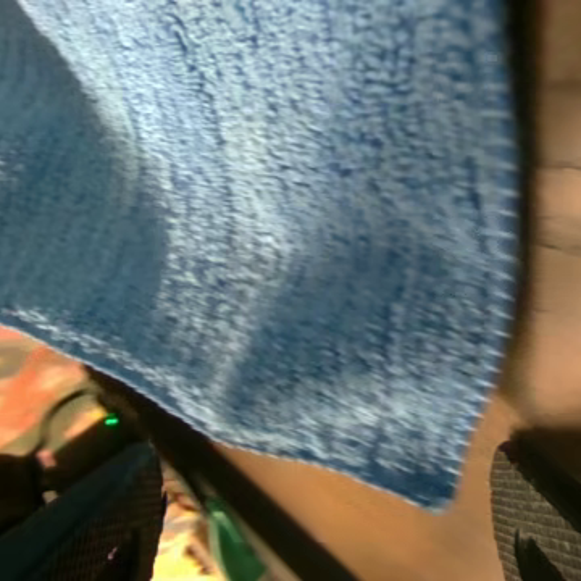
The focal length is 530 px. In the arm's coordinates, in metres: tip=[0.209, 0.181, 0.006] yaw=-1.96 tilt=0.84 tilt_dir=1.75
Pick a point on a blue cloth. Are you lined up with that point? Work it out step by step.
Blue cloth: at (194, 183)
Spot straight below the gripper: (344, 459)
Offset right in the picture ≈ -0.064 m
Offset up in the picture ≈ 0.020 m
Picture right, in the arm's axes = (cos(yaw), sin(yaw)) = (cos(-1.96), sin(-1.96)) = (-0.379, -0.925)
Picture up, in the arm's axes = (-sin(yaw), cos(yaw)) = (0.925, -0.379)
Move = offset right × picture right + offset up × picture up = -0.064 × (-0.379, -0.925) + 0.020 × (0.925, -0.379) = (0.043, 0.052) m
Target = tip + move = (0.209, 0.181) + (0.043, 0.052) = (0.252, 0.233) m
Length of the move = √(0.043² + 0.052²) = 0.067 m
Lined up (within 0.02 m)? 0.067 ≥ 0.02, so no
